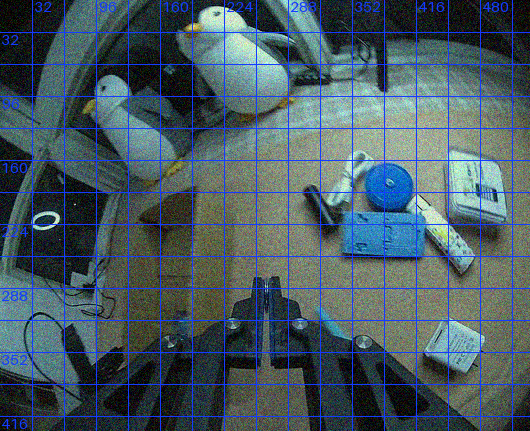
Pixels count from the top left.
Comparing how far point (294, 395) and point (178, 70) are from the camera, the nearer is point (294, 395).
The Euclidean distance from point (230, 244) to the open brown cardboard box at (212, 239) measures 3.5 cm.
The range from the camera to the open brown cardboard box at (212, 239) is 21.2 cm.
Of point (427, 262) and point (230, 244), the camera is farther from point (230, 244).
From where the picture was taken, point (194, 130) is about 42.5 cm away.
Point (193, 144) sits 40.5 cm from the camera.
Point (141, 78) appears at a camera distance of 27.6 cm.
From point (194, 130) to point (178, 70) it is 15.8 cm.
